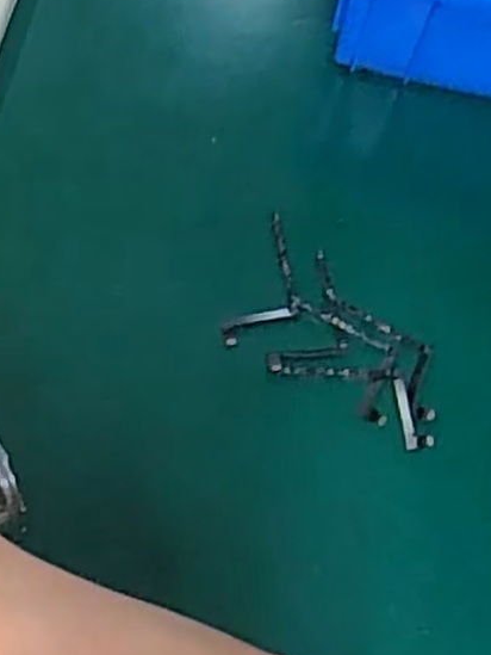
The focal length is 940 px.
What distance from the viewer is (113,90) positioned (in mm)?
398

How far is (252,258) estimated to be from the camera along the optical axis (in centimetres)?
36.0

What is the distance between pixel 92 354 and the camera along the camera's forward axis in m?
0.339

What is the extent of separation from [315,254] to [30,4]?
170 millimetres

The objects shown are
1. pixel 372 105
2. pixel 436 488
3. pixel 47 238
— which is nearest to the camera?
pixel 436 488

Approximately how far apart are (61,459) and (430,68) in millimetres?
225

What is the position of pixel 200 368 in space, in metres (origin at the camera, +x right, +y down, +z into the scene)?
(-0.017, 0.015, 0.340)

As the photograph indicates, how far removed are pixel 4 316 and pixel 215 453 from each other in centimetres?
9.3

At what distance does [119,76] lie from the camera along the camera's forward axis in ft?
1.318

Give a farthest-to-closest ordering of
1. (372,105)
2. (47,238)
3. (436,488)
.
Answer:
(372,105) → (47,238) → (436,488)

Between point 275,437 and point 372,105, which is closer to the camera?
point 275,437

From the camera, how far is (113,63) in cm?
40.6

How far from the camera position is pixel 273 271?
0.357m

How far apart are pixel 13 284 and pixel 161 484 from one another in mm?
95

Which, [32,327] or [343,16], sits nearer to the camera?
[32,327]

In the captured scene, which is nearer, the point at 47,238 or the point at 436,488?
the point at 436,488

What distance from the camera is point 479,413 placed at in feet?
1.130

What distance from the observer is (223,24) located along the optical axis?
1.373 ft

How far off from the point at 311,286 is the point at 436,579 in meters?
0.114

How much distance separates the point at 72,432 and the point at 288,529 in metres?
0.083

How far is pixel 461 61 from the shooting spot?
396mm

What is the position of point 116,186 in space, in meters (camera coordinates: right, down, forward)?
(-0.053, -0.057, 0.377)

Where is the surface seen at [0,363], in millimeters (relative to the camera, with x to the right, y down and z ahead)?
(-89, 13, 332)
